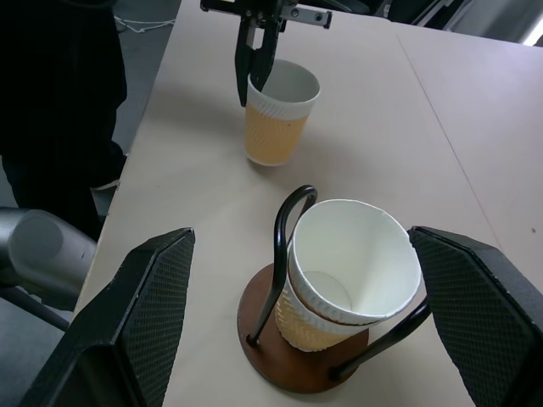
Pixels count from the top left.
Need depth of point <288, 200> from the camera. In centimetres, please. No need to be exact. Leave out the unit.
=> 18
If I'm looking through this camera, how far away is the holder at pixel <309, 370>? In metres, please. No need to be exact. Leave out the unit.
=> 0.24
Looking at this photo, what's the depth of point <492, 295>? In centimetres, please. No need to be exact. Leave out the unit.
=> 7
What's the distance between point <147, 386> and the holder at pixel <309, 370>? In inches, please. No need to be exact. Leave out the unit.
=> 8
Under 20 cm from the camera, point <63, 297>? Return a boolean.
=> False
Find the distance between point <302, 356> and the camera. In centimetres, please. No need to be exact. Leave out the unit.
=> 25
